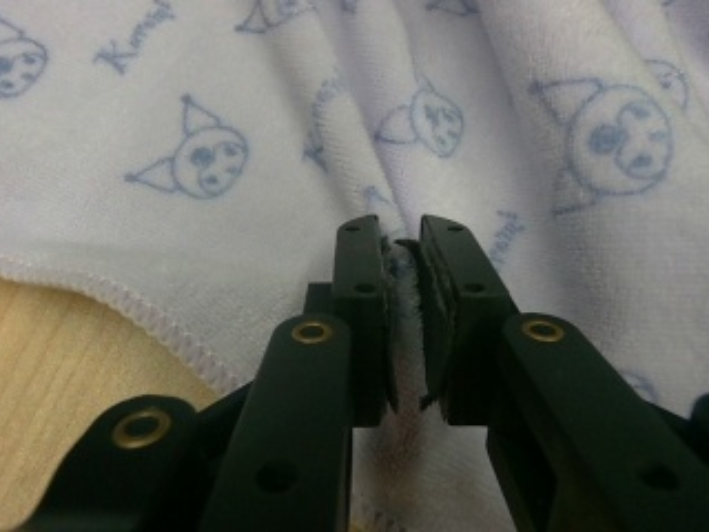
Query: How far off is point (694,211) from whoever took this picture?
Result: about 104 mm
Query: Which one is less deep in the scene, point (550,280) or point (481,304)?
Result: point (481,304)
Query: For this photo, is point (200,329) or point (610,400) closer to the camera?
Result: point (610,400)
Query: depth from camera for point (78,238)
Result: about 101 mm
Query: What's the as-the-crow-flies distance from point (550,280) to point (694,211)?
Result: about 36 mm
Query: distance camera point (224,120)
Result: about 114 mm
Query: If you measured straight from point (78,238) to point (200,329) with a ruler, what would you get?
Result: about 33 mm
